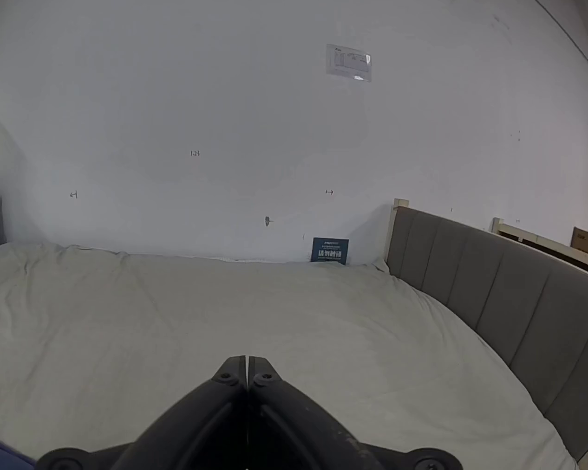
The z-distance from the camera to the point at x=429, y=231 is 36.1 inches.
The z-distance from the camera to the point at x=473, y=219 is 54.8 inches.
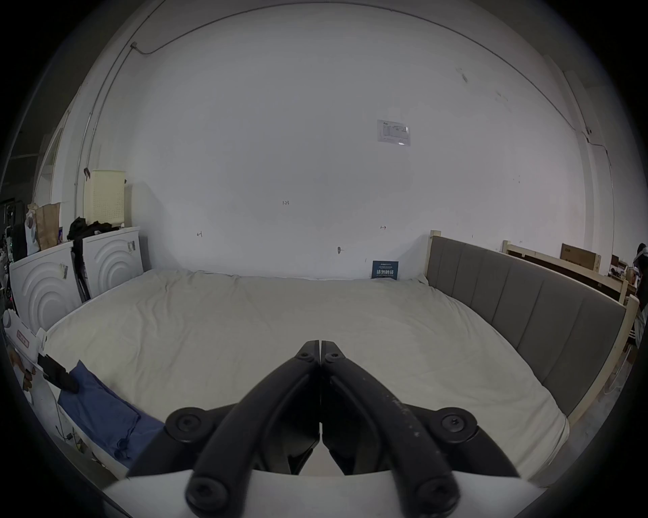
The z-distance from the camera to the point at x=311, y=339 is 22.9 inches.
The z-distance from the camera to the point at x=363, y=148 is 41.6 inches.
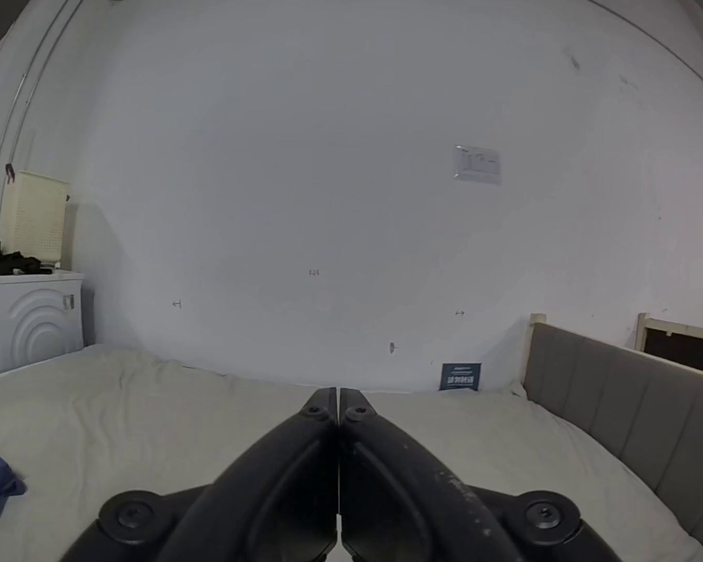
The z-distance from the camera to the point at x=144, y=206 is 47.9 inches.
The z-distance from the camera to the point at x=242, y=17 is 45.2 inches.
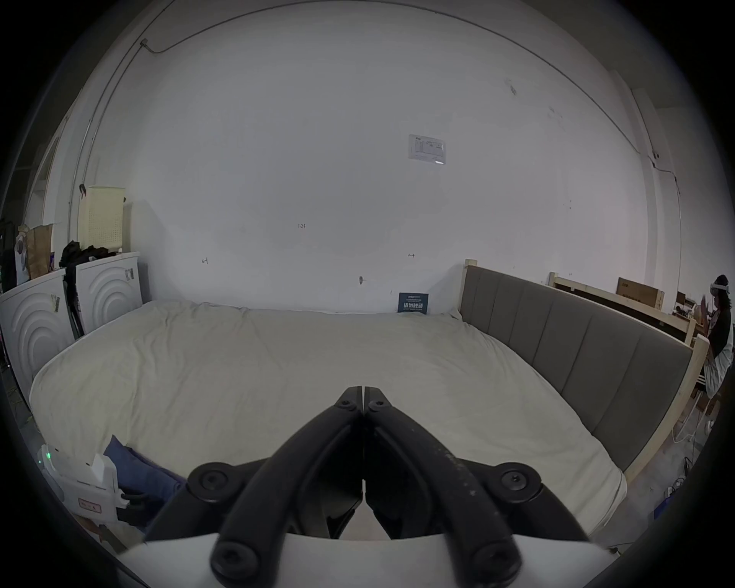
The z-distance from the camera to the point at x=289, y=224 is 43.5 inches.
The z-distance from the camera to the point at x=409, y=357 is 28.5 inches.
